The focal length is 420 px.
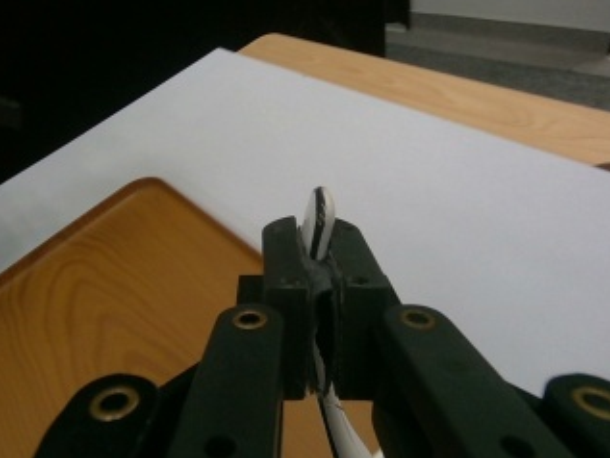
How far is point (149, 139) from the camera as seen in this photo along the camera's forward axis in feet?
1.668

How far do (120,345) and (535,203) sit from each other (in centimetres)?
33.8

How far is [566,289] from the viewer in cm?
28.3

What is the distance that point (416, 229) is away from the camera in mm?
337

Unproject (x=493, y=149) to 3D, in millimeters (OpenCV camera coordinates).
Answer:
(165, -71, 382)

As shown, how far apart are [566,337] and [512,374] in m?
0.041

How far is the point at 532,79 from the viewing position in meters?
1.474

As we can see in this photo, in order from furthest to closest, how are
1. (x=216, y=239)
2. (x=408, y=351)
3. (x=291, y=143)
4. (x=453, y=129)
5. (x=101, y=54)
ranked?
(x=101, y=54) → (x=291, y=143) → (x=453, y=129) → (x=216, y=239) → (x=408, y=351)

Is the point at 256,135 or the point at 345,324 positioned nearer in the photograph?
the point at 345,324

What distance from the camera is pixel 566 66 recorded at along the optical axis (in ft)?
4.883

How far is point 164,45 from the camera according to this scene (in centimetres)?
85.5

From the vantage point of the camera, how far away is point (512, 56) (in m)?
1.603

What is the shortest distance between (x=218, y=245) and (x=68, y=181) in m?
0.251

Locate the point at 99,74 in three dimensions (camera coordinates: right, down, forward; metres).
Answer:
(-0.418, -0.315, 0.815)

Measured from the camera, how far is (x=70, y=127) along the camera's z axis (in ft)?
2.747

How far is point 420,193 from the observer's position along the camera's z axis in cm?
36.2

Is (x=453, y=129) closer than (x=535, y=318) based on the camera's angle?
No

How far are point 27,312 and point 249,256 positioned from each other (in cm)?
20.8

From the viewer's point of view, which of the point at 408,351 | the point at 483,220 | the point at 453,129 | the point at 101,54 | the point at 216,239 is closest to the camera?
the point at 408,351

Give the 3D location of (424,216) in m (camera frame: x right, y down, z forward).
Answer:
(0.095, -0.010, 0.345)

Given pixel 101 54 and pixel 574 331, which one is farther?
pixel 101 54

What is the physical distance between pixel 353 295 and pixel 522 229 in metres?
0.288

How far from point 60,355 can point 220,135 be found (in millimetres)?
284
